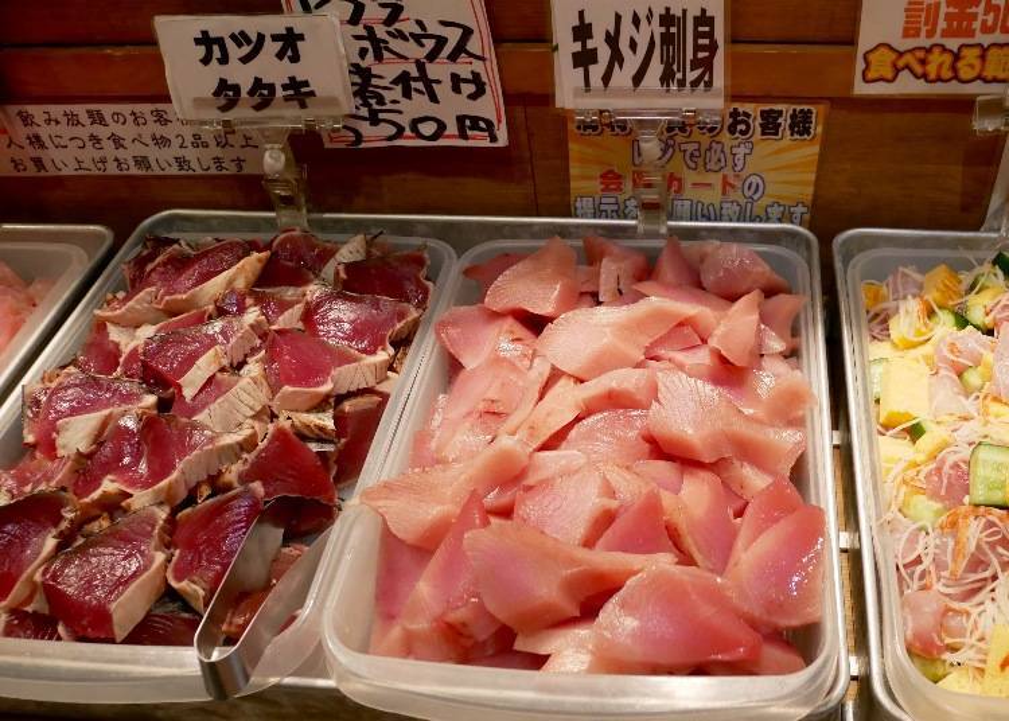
(1) Camera-to-pale pink sashimi slice near column 541, row 573 range, in m? Round it. Digits only.
Solution: 0.66
(2) Measure the white paper sign near column 254, row 66 to the japanese text sign near column 708, row 166, straight line. Answer in m. Round it. Digits only.
Solution: 0.28
(3) I'm wondering whether the dark red tuna slice near column 154, row 462 is less wide than 0.1 m. Reply YES or NO.
Solution: YES
(4) Do you know how wide the pale pink sashimi slice near column 541, row 573 is, in m? Round it. Digits only.
Solution: 0.04
(5) If I set the japanese text sign near column 708, row 166 beside the white paper sign near column 254, row 66, which one is bigger?
Solution: japanese text sign
(6) Give me the depth of the japanese text sign near column 708, row 166. Answer in m. Round it. Digits only.
Solution: 0.85
(7) Next: overall length of the pale pink sashimi slice near column 541, row 573. Answer in m. Round it. Digits only.
Solution: 0.09
(8) real length of the dark red tuna slice near column 154, row 462, in m? Round it. Digits only.
Solution: 0.09
